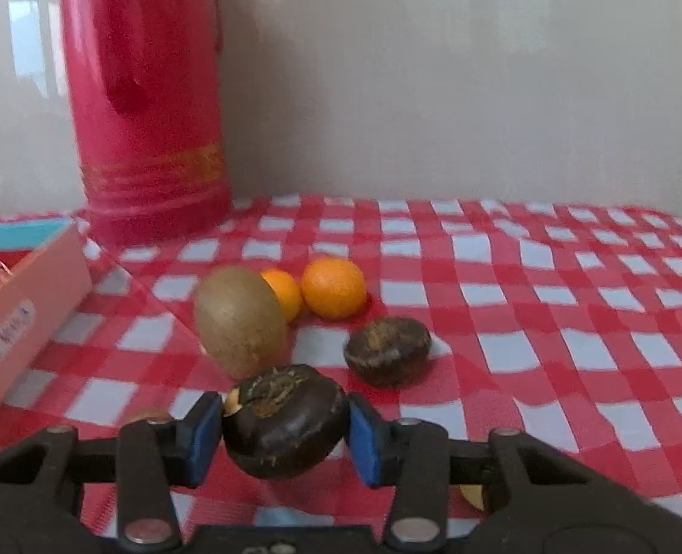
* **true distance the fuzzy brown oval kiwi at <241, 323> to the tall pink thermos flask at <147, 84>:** 24.1 cm
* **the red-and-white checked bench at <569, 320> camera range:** 26.9 cm
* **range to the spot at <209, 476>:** 16.7 cm
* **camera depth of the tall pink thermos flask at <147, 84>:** 32.0 cm
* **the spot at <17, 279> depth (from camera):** 21.0 cm
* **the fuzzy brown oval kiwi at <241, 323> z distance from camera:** 20.3 cm
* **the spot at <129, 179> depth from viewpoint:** 35.3 cm
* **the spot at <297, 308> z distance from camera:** 26.1 cm
